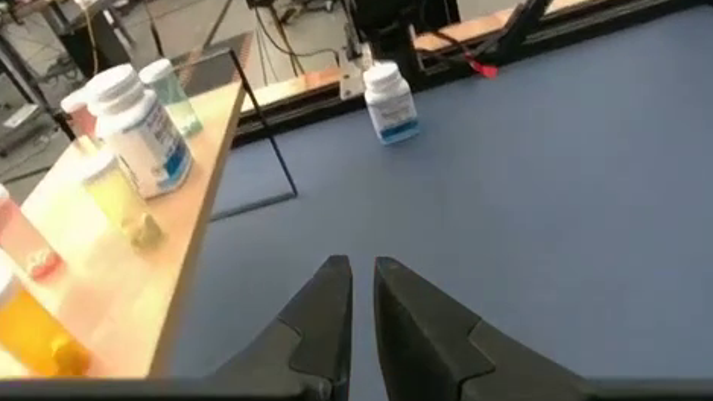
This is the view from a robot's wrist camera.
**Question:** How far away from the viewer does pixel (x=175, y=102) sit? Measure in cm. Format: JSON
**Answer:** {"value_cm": 39.3}

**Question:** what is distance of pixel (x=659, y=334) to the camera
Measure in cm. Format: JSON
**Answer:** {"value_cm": 32.1}

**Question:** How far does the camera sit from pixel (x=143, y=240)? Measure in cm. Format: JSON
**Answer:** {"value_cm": 29.1}

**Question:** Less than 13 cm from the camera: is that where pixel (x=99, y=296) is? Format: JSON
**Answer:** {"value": false}

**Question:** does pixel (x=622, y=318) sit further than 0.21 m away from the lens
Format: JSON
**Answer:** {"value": true}

